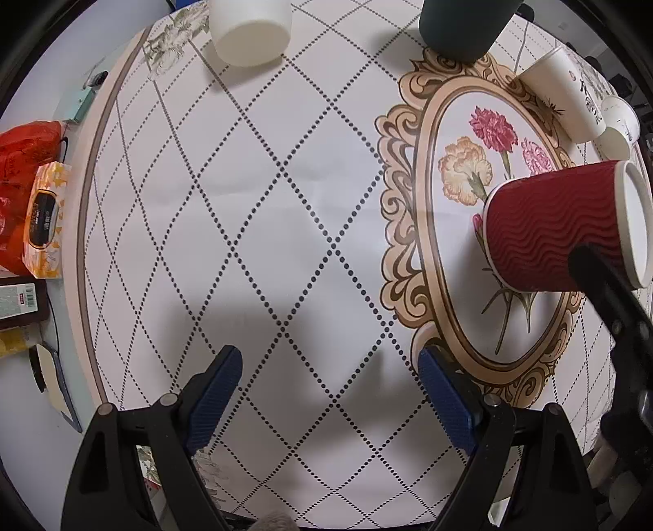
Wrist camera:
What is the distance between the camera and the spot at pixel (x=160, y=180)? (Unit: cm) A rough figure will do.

21 centimetres from the camera.

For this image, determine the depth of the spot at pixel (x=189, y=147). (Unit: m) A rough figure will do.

The depth is 0.20 metres.

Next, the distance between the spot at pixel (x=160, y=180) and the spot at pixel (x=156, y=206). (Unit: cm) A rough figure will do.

Best guess: 3 centimetres.

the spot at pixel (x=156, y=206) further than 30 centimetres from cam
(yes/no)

no

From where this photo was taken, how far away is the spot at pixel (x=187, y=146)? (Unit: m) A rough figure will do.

Its depth is about 0.20 metres.

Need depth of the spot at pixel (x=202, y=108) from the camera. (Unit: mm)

Estimated at 193 millimetres.

